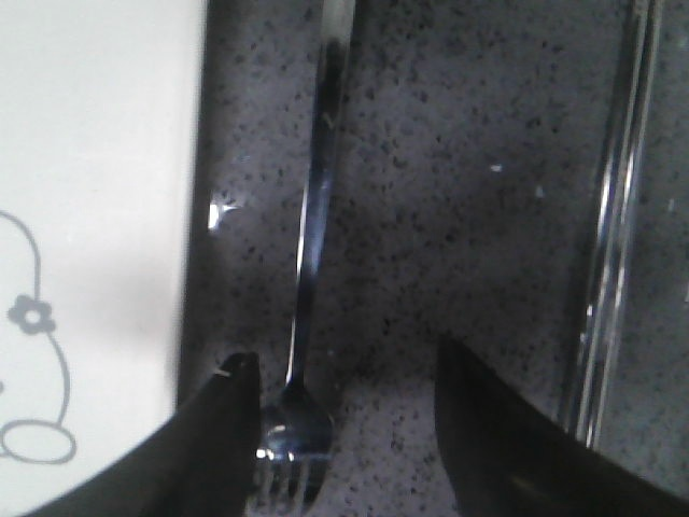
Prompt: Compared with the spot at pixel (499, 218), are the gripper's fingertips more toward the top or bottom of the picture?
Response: bottom

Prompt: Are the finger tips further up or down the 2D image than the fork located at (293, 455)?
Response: up

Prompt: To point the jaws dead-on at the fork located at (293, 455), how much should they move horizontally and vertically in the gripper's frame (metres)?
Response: left: 0.017 metres and down: 0.037 metres

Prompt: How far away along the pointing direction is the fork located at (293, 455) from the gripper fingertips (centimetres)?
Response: roughly 2.2 centimetres

